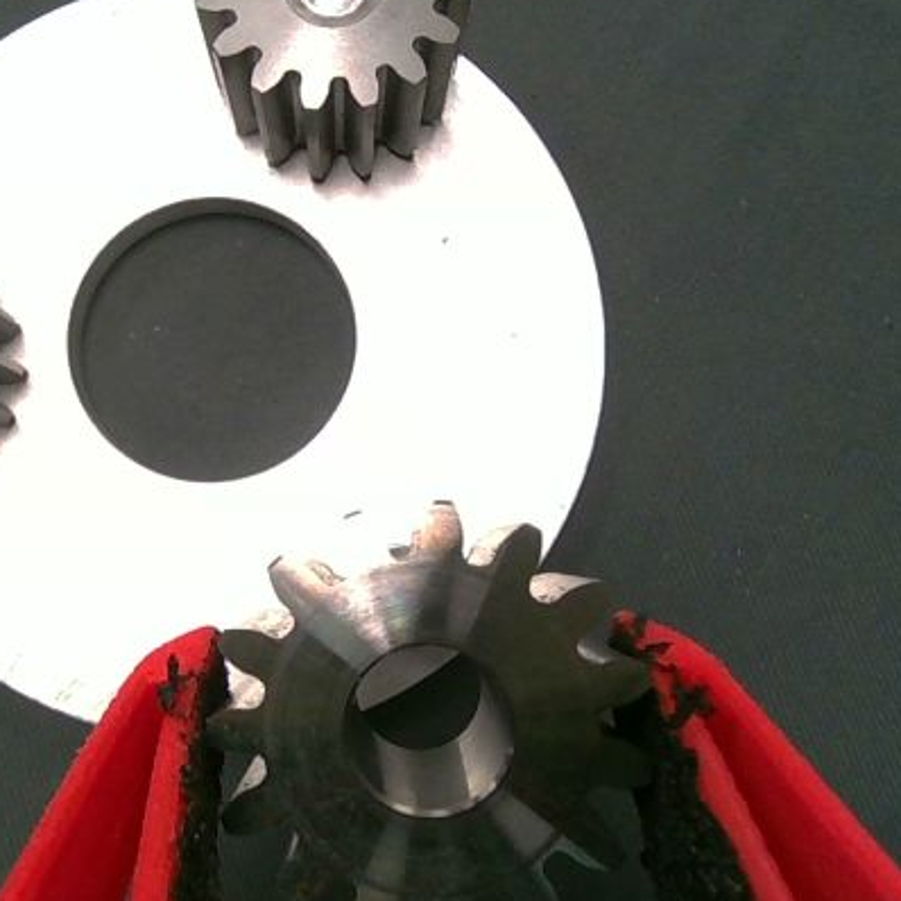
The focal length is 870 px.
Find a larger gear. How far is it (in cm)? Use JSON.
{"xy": [447, 818], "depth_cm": 7.9}
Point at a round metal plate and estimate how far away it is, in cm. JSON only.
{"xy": [64, 558], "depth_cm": 15.4}
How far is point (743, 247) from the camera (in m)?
0.170
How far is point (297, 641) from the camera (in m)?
0.080
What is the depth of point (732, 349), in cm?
16.7
